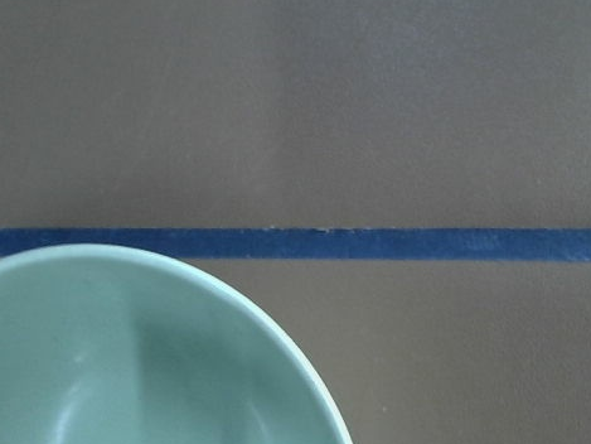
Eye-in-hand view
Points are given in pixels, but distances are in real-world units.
How far apart, point to point, are pixel <425, 138> and pixel <328, 51>? Answer: Approx. 0.043 m
Find the depth of pixel <318, 9>. Answer: Approx. 0.196 m
Could you tell me how far apart pixel <275, 101> and pixel <402, 64> really are? Answer: Approx. 0.043 m
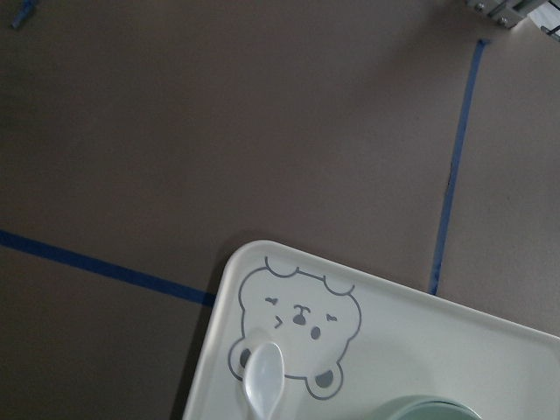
How far apart, point to point, are pixel <301, 153> and pixel <61, 208>? Answer: Approx. 0.200 m
Find the depth of pixel <331, 161>. Answer: Approx. 0.377 m
Could you tell me how far apart pixel <140, 324> and pixel <266, 337> really are? Answer: Approx. 0.099 m
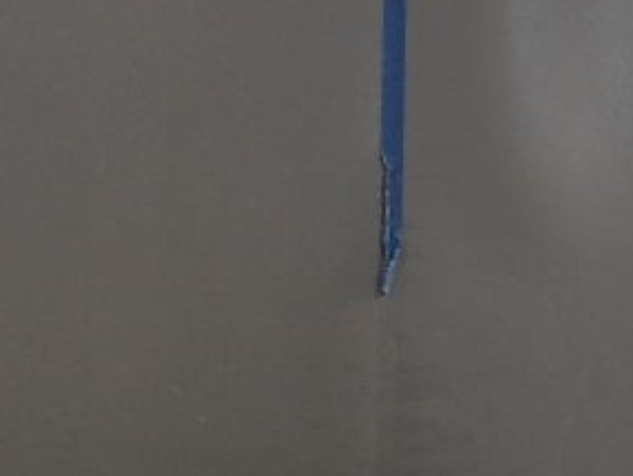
How far apart, point to point, are pixel <185, 288> and pixel <526, 224>? Answer: Approx. 0.143 m
Find the depth of pixel <522, 229>. Answer: Approx. 0.425 m
Could you tell me how far apart pixel <625, 297> and pixel <358, 14> really are? Answer: Approx. 0.164 m
